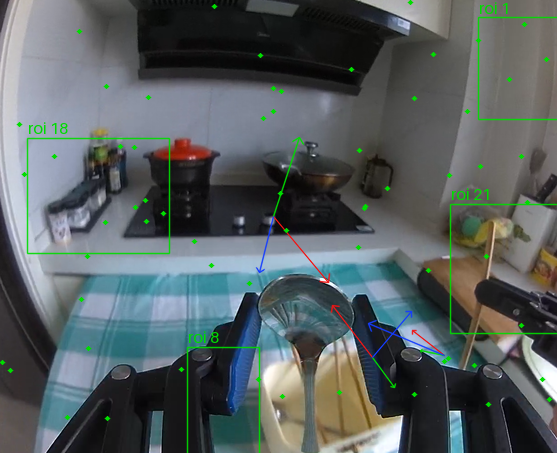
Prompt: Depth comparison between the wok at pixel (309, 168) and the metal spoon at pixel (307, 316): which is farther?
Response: wok

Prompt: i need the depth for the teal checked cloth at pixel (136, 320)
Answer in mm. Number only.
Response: 499

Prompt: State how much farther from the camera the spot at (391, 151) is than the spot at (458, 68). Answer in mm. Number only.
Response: 428

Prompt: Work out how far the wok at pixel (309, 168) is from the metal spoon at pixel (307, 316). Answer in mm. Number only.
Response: 754

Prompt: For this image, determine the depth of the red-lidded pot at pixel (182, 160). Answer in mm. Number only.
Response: 762

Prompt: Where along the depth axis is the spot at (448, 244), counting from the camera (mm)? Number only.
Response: 818

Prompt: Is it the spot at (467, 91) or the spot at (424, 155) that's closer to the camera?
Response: spot at (467, 91)

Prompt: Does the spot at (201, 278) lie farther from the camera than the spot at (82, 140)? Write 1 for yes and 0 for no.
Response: 0

